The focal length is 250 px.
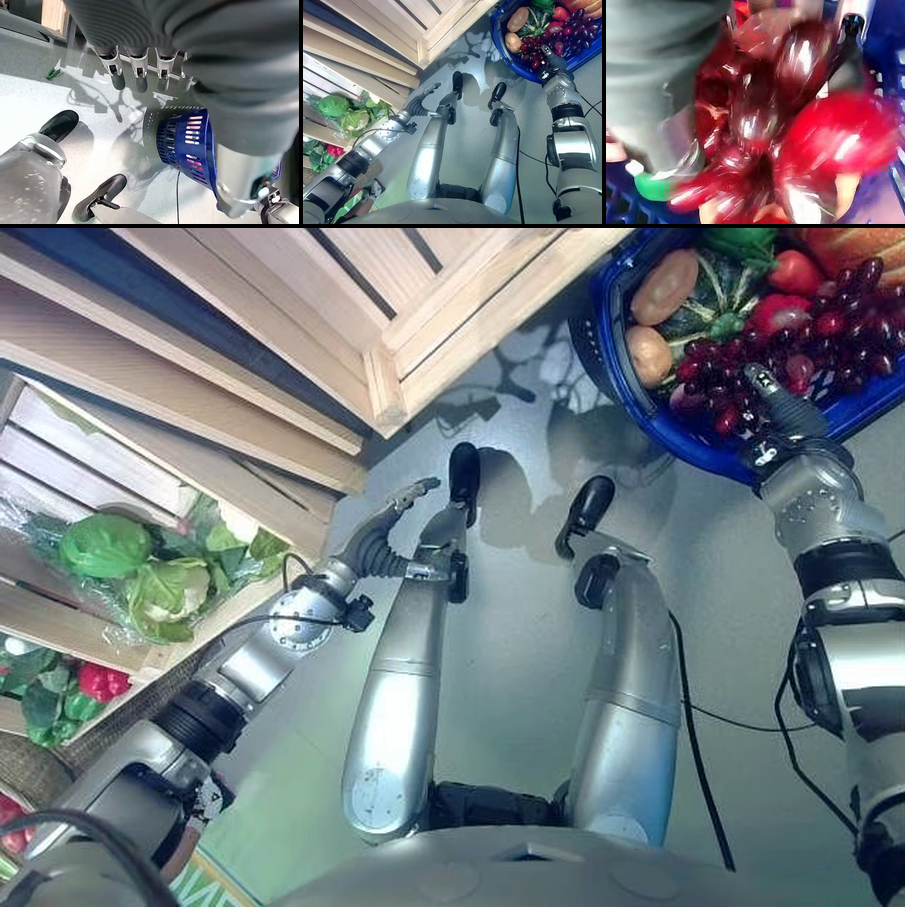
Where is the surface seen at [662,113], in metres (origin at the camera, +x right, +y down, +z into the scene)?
(-0.024, 0.000, 0.070)

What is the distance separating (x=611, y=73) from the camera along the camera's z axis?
5.6cm

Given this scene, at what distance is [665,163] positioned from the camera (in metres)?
0.084

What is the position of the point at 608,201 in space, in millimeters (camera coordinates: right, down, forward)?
(-153, 93, 292)

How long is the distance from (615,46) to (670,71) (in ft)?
0.037

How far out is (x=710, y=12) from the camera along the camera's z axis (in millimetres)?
57

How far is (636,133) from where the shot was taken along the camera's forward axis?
0.074 meters

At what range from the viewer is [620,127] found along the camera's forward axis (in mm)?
70

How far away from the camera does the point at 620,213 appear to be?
11.15 inches

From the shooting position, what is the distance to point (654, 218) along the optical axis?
0.288 m

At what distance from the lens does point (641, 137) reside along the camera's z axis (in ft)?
0.249

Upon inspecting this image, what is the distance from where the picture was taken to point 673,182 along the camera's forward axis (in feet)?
0.308

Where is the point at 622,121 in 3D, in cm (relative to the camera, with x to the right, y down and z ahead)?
(-3.3, 0.2, 6.8)
